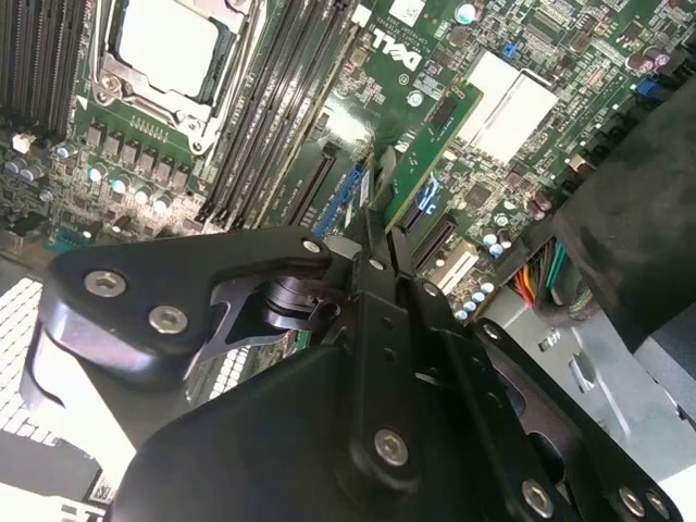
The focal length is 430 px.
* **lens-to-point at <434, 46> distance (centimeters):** 21
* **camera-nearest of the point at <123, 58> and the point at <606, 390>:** point at <606, 390>
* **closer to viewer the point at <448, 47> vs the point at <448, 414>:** point at <448, 414>
